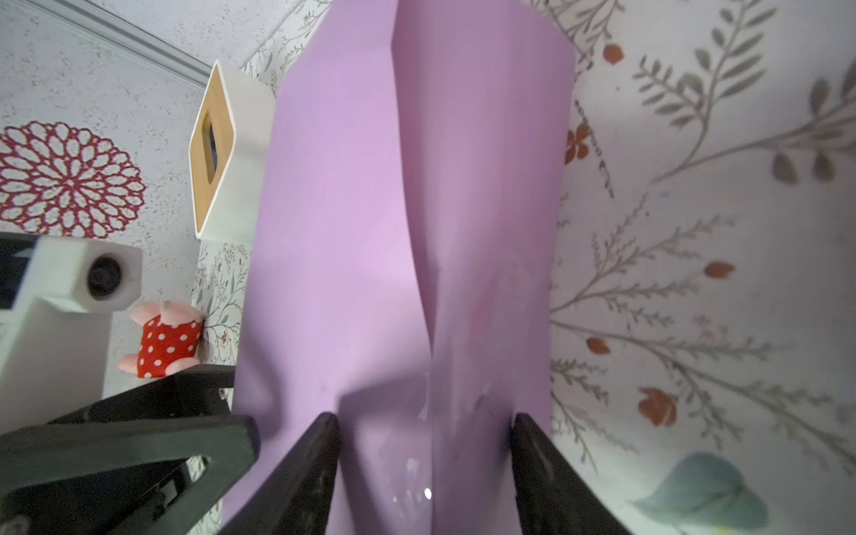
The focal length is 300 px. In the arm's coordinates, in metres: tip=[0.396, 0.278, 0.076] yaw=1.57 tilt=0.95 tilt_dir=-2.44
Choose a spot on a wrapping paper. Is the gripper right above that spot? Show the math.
Wrapping paper: at (397, 331)
Spot straight below the gripper: (426, 432)
Offset right in the picture ~ 0.010 m (measured in the arm's xy plane; from this camera angle, the point appears left of the landing spot)
Offset up in the picture ~ 0.029 m
Picture right, in the arm's axes = (cos(yaw), sin(yaw)) = (cos(1.57), sin(1.57)) = (0.001, 1.000)
Picture up, in the arm's axes = (-sin(yaw), cos(yaw)) = (-1.000, 0.001)
Move = offset right * picture right + offset up * picture up = 0.010 * (0.001, 1.000) + 0.029 * (-1.000, 0.001) = (-0.029, 0.010) m
Goal = tip + move = (0.396, 0.278) + (-0.029, 0.010) = (0.367, 0.288) m
Length of the move = sqrt((-0.029)**2 + 0.010**2) = 0.031 m
Lined up (within 0.02 m)? 0.031 >= 0.02, so no
